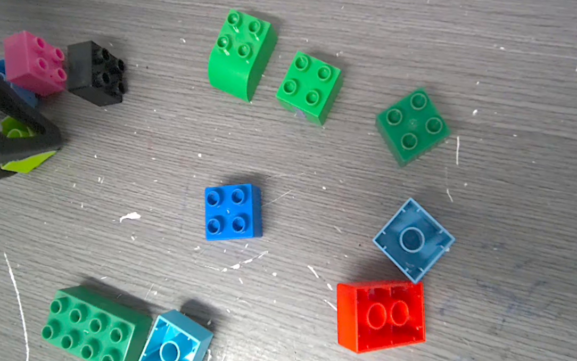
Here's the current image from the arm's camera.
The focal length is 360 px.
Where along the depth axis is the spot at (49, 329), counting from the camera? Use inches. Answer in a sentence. It's about 9.6 inches away.
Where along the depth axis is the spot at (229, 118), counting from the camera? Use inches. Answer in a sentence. It's about 10.0 inches away.
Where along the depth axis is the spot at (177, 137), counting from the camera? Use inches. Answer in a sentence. It's about 10.3 inches away.
